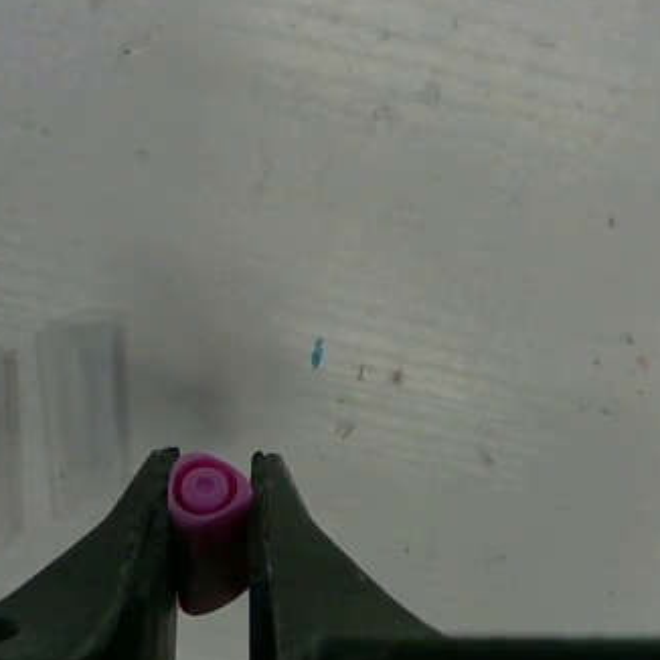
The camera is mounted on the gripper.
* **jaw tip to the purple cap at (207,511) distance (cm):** 3.1
